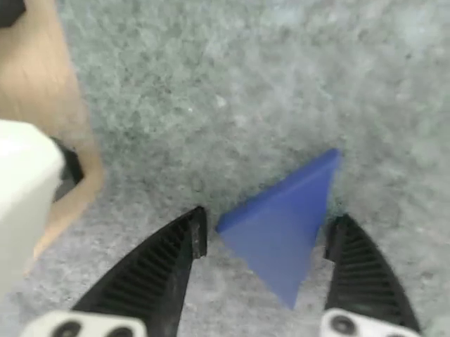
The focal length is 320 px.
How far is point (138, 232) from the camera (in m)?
0.124
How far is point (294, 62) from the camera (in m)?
0.096
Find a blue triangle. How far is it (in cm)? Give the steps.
Position in the image: (271, 231)
Edge pixels: (241, 205), (318, 230)
Span in the image = sqrt((318 - 241)**2 + (230 - 205)**2) = 81 px
True span ~ 2.9 cm
Depth = focal length * true span / span in the image = 320 * 2.9 / 81 = 11.5 cm
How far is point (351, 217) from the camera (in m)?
0.113
